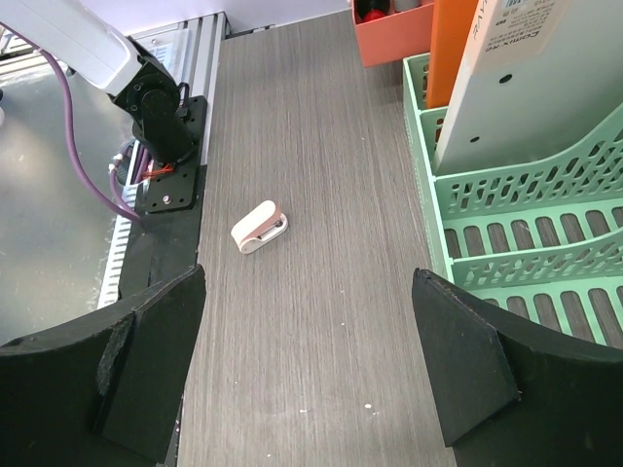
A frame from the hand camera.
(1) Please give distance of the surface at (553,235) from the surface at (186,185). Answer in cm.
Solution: 43.4
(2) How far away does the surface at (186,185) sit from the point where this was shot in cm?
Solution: 50.8
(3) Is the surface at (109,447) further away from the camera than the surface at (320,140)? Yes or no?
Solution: no
